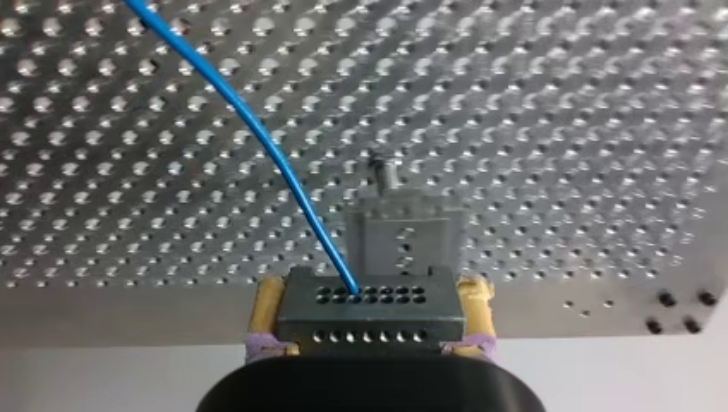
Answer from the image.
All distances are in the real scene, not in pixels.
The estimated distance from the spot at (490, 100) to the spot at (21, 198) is twenty-eight centimetres.
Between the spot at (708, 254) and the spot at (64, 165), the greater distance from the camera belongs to the spot at (708, 254).
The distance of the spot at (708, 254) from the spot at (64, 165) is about forty-one centimetres.
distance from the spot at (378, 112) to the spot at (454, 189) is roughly seven centimetres
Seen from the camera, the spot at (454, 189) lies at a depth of thirty-one centimetres.
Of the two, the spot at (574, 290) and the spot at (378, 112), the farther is the spot at (574, 290).
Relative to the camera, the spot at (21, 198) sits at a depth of thirty-one centimetres.
